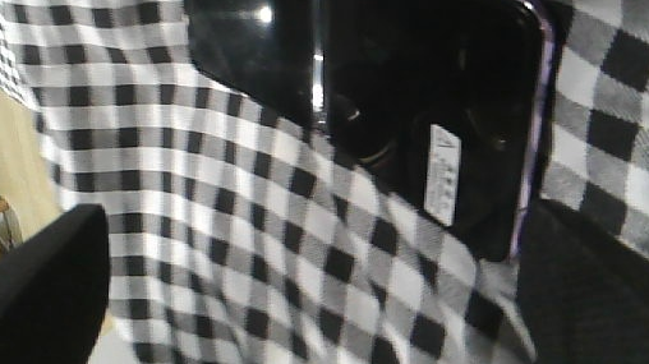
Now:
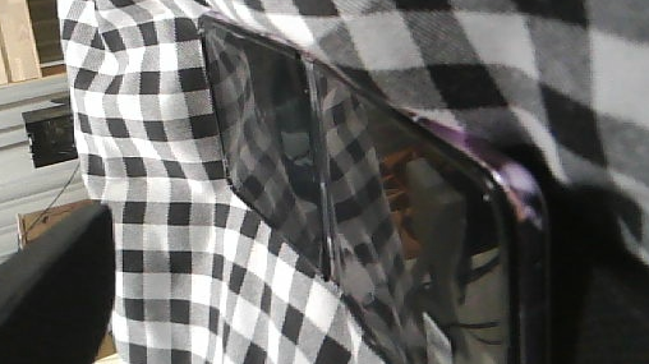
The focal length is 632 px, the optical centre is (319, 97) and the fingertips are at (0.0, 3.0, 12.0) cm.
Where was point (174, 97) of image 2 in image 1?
out of view
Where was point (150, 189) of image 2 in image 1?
[93, 74]
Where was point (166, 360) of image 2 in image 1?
[118, 224]
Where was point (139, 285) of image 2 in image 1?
[88, 160]
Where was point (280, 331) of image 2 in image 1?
[250, 172]
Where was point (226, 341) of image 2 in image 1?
[192, 192]
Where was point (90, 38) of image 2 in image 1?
out of view
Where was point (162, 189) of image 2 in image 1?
[106, 74]
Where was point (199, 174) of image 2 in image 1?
[142, 59]
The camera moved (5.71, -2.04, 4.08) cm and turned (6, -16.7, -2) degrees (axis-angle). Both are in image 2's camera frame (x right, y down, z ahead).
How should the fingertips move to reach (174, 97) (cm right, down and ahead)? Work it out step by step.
Match in image 1: out of view, so can't triangulate
Depth by eye ≈ 24.9 cm
Right of the camera = (x − centre x) × depth / focal length = (174 − 319) × 24.9 / 632 = -5.7 cm
Down from the camera = (y − centre y) × depth / focal length = (97 − 97) × 24.9 / 632 = 0.0 cm
From the fingertips = (right, down, depth) − fingertips = (-5.7, 0.0, 24.9) − (0.0, 3.0, 12.0) = (-5.7, -3.0, 12.9) cm
Between the fingers? no
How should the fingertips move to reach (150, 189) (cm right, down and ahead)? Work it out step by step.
Match in image 1: (93, 74)
Lens distortion: small
Corrected for the turn = (93, 74) rotated by (-6, 16.7, 2) degrees = (286, 136)
Shift in x = 286 − 150 = 136 px
Pixels from centre = 286 − 319 = -33 px
Depth = (focal length × move right − pixels from centre × move ahead) / shift = (632 × 5.71 − (-33) × 4.08) / 136 = (3608.72 − (-134.64)) / 136 = 3743.36 / 136 = 27.5 cm
Right of the camera = (x − centre x) × depth / focal length = (150 − 319) × 27.5 / 632 = -7.4 cm
Down from the camera = (y − centre y) × depth / focal length = (189 − 97) × 27.5 / 632 = 4.0 cm
From the fingertips = (right, down, depth) − fingertips = (-7.4, 4.0, 27.5) − (0.0, 3.0, 12.0) = (-7.4, 1.0, 15.5) cm
Between the fingers? no
